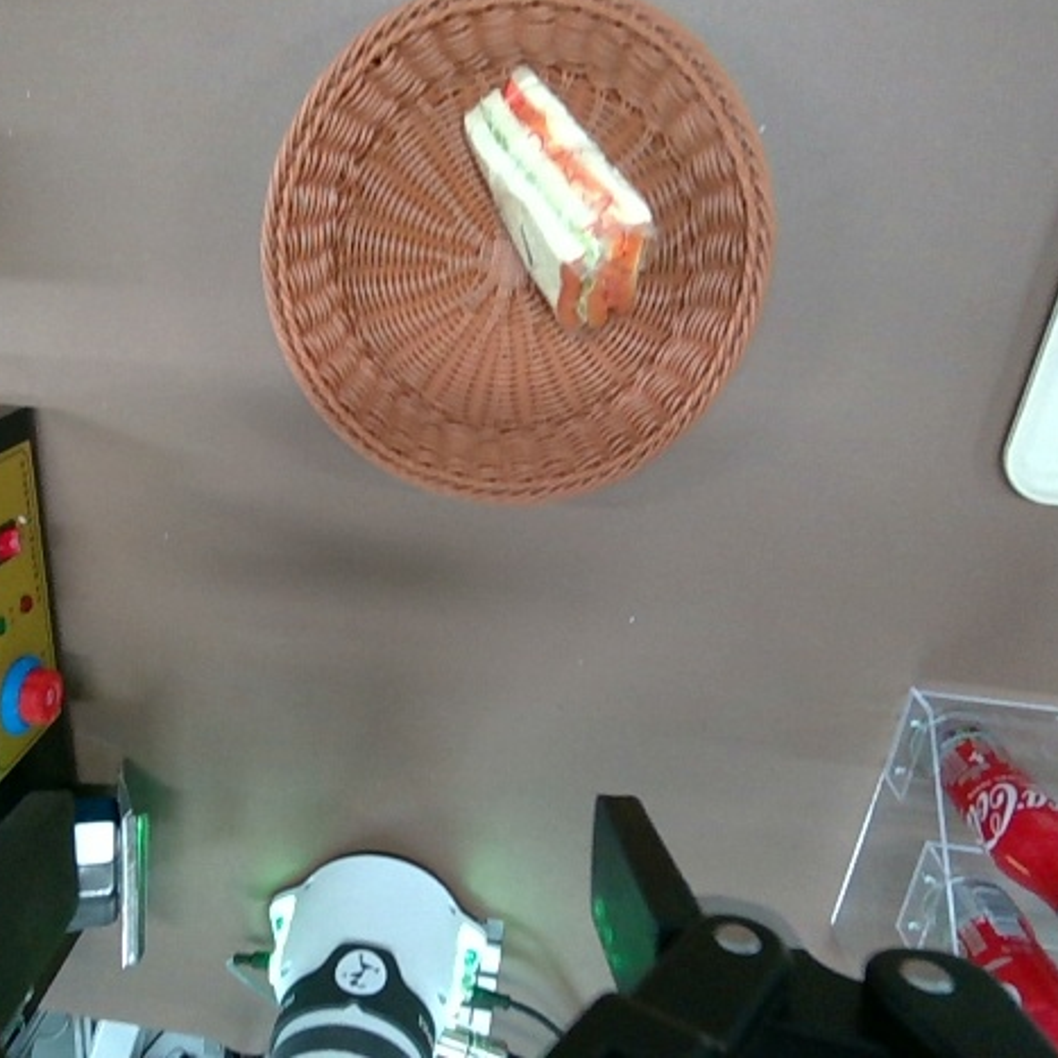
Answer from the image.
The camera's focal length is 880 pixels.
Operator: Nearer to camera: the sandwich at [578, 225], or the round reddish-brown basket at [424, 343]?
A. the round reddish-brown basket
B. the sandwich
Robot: B. the sandwich
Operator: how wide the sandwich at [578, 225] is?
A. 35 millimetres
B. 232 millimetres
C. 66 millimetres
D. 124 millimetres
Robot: C. 66 millimetres
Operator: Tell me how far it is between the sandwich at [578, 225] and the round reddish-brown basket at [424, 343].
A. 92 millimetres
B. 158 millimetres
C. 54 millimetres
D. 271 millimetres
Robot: B. 158 millimetres
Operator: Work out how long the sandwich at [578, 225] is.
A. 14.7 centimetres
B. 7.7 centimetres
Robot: A. 14.7 centimetres
